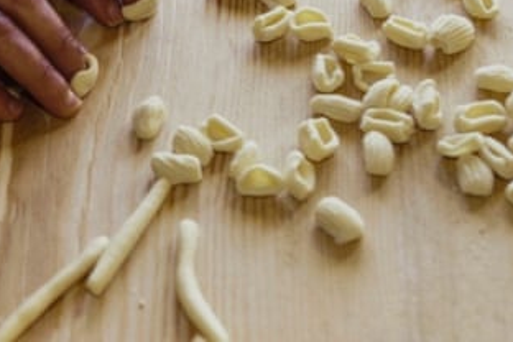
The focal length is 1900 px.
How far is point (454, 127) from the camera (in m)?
0.912
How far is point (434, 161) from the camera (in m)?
0.900
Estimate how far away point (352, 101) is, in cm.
92.5
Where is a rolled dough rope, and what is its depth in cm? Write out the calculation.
Position in the image: (127, 237)
Opposite edges: (91, 291), (166, 180)
Span in pixels = sqrt((166 - 91)**2 + (291 - 180)**2) = 134 px
Real span ~ 6.2 cm
Depth = focal length * real span / span in pixels = 1900 * 6.2 / 134 = 87.9 cm
